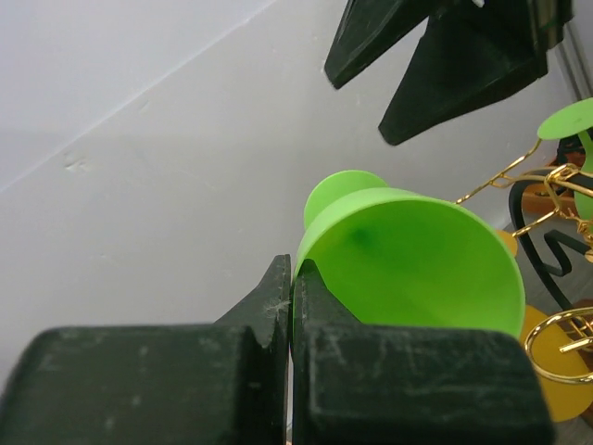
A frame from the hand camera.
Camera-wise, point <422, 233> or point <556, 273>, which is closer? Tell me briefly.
point <422, 233>
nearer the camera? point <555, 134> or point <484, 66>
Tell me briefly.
The nearer one is point <484, 66>.
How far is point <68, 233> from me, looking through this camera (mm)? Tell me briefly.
515 mm from the camera.
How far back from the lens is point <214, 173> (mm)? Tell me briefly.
It's 563 mm away.
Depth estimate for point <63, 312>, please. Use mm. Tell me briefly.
Looks like 530 mm.
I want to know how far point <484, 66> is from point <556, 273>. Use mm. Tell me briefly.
The distance is about 334 mm.
